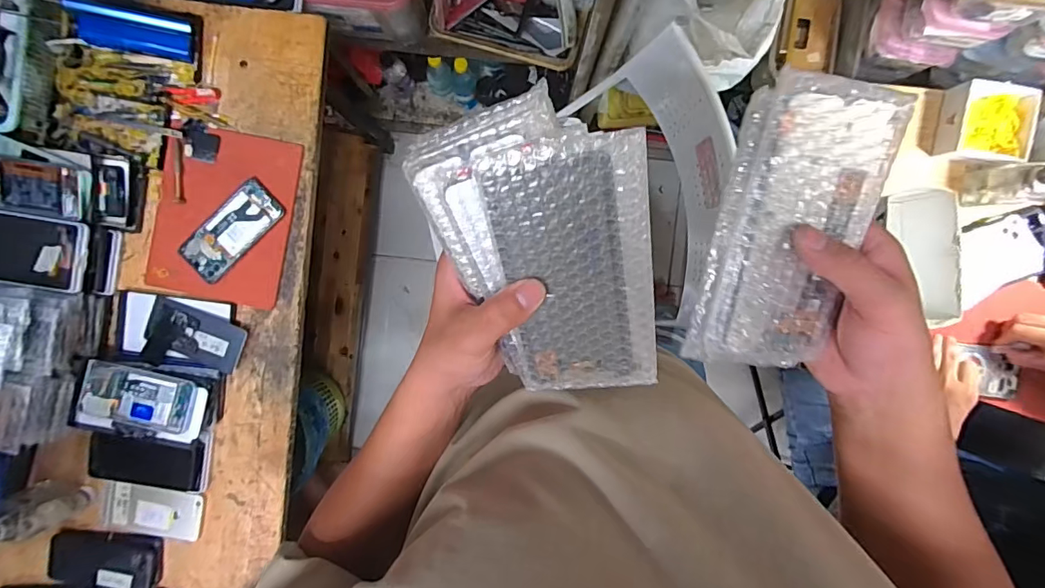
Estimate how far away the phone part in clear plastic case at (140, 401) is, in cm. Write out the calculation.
Opposite edges: (78, 391), (205, 417)
Actual span across the view ≈ 18.4 cm
Apparent span = √((205 − 78)² + (417 − 391)²) = 130 px
Focal length ≈ 470 px
Depth = focal length × actual span ÷ apparent span = 470 × 18.4 ÷ 130 = 66.5 cm
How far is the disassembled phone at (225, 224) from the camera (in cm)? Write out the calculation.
Opposite edges: (194, 270), (271, 192)
Actual span across the view ≈ 16.0 cm
Apparent span = √((271 − 194)² + (270 − 192)²) = 110 px
Depth = focal length × actual span ÷ apparent span = 470 × 16.0 ÷ 110 = 68.4 cm
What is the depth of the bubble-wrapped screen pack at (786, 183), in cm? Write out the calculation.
Opposite edges: (839, 76), (759, 367)
Actual span across the view ≈ 18.4 cm
Apparent span = √((839 − 759)² + (367 − 76)²) = 302 px
Depth = focal length × actual span ÷ apparent span = 470 × 18.4 ÷ 302 = 28.6 cm
